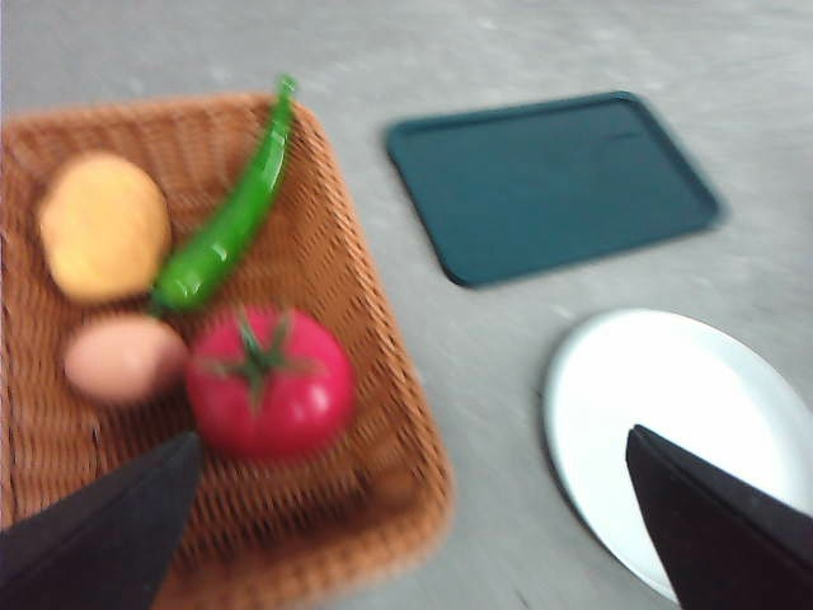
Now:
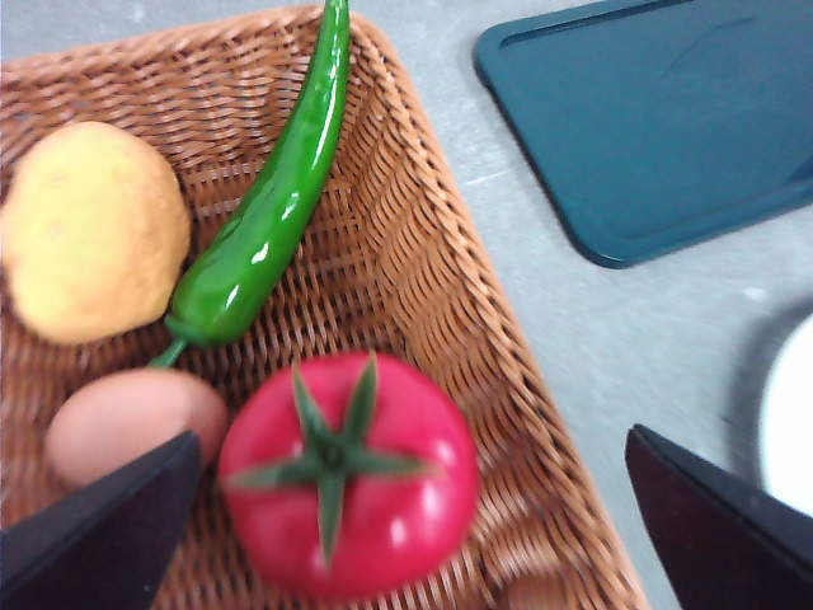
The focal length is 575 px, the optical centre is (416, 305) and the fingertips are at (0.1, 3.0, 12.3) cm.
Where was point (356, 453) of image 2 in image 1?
[276, 363]
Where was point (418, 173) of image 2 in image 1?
[333, 209]
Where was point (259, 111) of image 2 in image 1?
[226, 163]
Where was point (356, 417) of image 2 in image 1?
[278, 343]
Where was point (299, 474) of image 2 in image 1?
[240, 374]
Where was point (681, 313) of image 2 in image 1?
[513, 321]
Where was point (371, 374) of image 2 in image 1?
[289, 321]
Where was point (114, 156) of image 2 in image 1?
[127, 179]
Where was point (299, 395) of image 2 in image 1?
[243, 329]
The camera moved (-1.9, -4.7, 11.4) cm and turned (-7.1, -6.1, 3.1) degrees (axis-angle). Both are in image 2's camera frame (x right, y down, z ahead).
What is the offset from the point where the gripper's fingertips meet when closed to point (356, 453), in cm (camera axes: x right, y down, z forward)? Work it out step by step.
In image 1: (276, 363)
Lens distortion: small
Corrected for the turn = (276, 363) rotated by (7.1, 6.1, -3.1) degrees = (341, 297)
Parallax in y = 297 - 453 = -156 px
Pixels from centre = 297 - 305 = -8 px
Depth = (focal length × move down - pixels from centre × move ahead) / parallax = (575 × (-4.7) - (-8) × 11.4) / (-156) = (-2702.5 - (-91.2)) / (-156) = -2611.3 / (-156) = 16.7 cm
Right of the camera = (x - centre x) × depth / focal length = (356 - 416) × 16.7 / 575 = -1.7 cm
Down from the camera = (y - centre y) × depth / focal length = (453 - 305) × 16.7 / 575 = 4.3 cm
From the fingertips = (right, down, depth) - fingertips = (-1.7, 4.3, 16.7) - (0.1, 3.0, 12.3) = (-1.8, 1.3, 4.4) cm
Would closing now pinch that exact spot? no
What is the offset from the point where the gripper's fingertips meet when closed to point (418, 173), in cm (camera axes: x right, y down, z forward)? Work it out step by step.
In image 1: (333, 209)
Lens distortion: small
Corrected for the turn = (333, 209) rotated by (7.1, 6.1, -3.1) degrees = (386, 138)
Parallax in y = 138 - 173 = -35 px
Pixels from centre = 138 - 305 = -167 px
Depth = (focal length × move down - pixels from centre × move ahead) / parallax = (575 × (-4.7) - (-167) × 11.4) / (-35) = (-2702.5 - (-1903.8)) / (-35) = -798.7 / (-35) = 22.8 cm
Right of the camera = (x - centre x) × depth / focal length = (418 - 416) × 22.8 / 575 = 0.1 cm
Down from the camera = (y - centre y) × depth / focal length = (173 - 305) × 22.8 / 575 = -5.2 cm
From the fingertips = (right, down, depth) - fingertips = (0.1, -5.2, 22.8) - (0.1, 3.0, 12.3) = (0.0, -8.2, 10.5) cm
Would closing now pinch that exact spot? no
